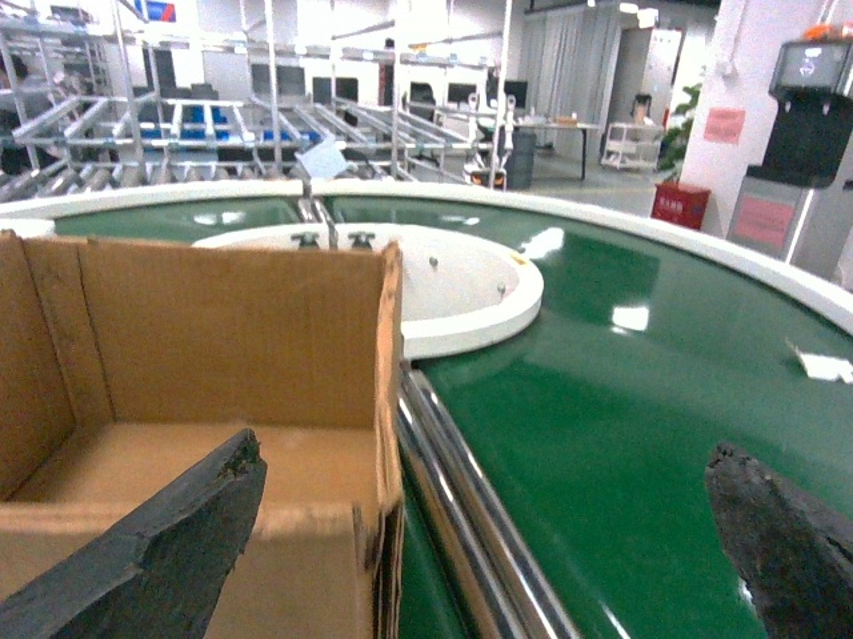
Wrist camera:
Question: what's the forward distance to the shiny rail @ column 456, row 490 from the fingertips along the approach axis
Use inches. Round it.
Answer: 11 in

Question: How far is the shiny rail @ column 456, row 490 displaced vertically from the end effector's aim, in the end effector frame? Use inches. Round it.
Answer: down by 12 in

